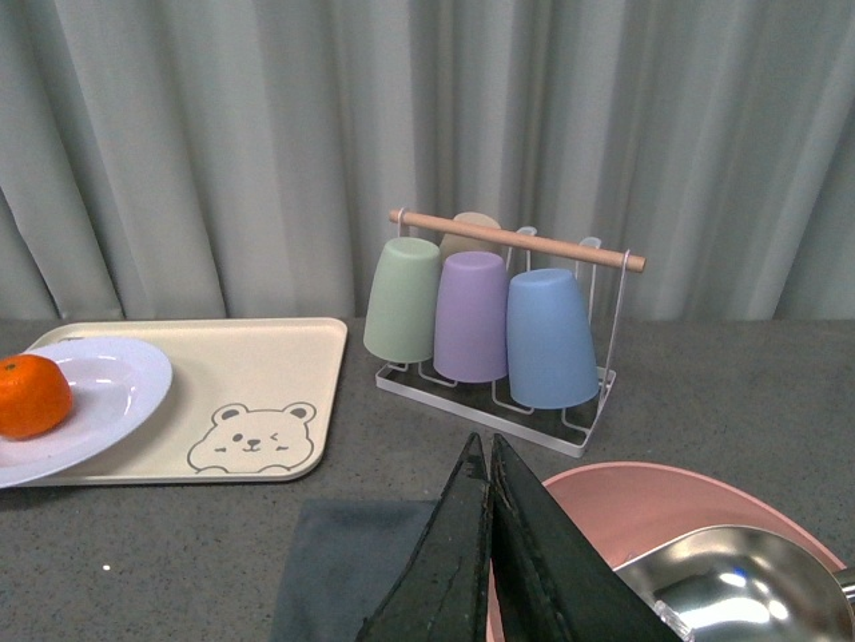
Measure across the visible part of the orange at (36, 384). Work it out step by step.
Physical size ≈ 7.4 cm
Edges: (36, 356), (36, 434)
Size in pixels = 434 - 356 = 78 px
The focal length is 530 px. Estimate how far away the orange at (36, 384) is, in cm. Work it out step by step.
Depth = focal length × physical size / size in pixels = 530 × 7.4 / 78 = 50.3 cm
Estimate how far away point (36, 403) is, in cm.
49.1
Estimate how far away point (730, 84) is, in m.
0.56
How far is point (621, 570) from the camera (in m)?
0.31
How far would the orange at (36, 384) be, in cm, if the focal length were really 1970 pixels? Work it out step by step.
Depth = focal length × physical size / size in pixels = 1970 × 7.4 / 78 = 186.9 cm
